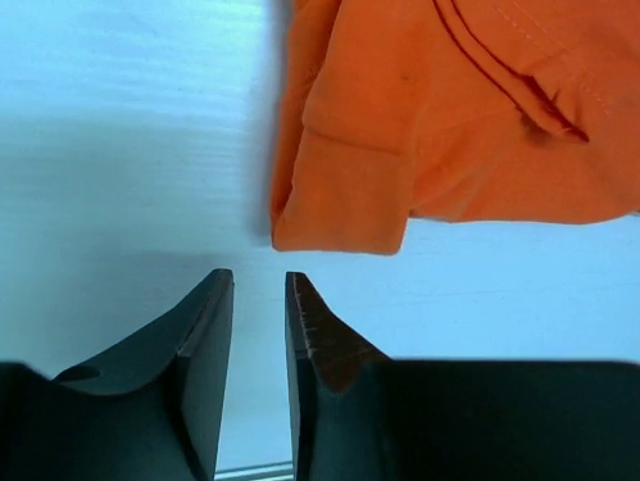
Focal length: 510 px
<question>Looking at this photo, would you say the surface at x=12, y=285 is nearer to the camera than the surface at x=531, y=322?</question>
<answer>yes</answer>
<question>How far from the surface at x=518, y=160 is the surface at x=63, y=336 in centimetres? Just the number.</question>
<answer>19.1</answer>
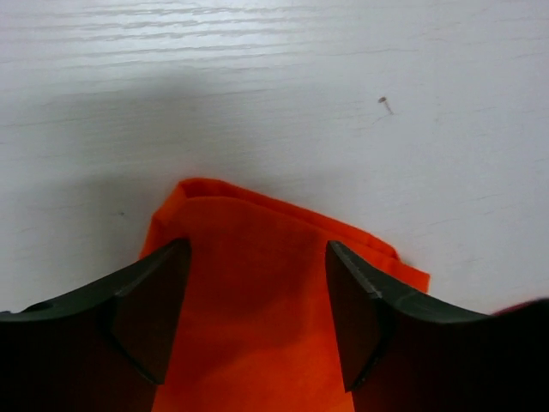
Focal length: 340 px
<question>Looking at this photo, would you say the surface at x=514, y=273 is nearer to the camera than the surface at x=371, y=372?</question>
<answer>no</answer>
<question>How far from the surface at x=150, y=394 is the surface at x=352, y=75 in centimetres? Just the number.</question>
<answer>14.2</answer>
